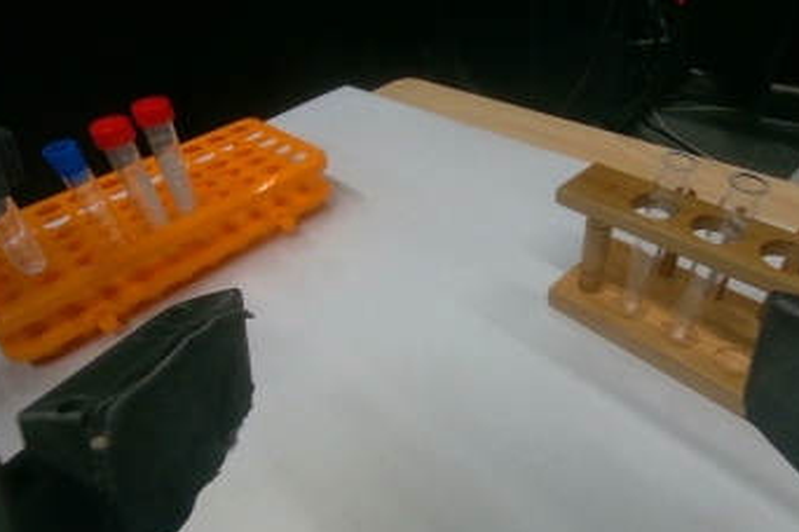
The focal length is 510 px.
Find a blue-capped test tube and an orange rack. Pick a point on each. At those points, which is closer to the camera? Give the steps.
Blue-capped test tube: pixel (64, 155), depth ≈ 27.7 cm
Orange rack: pixel (256, 169), depth ≈ 38.6 cm
Depths: 27.7 < 38.6
Closer to the camera: blue-capped test tube
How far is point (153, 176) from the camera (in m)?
0.396
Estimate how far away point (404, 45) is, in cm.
155.1
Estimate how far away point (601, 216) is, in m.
0.248
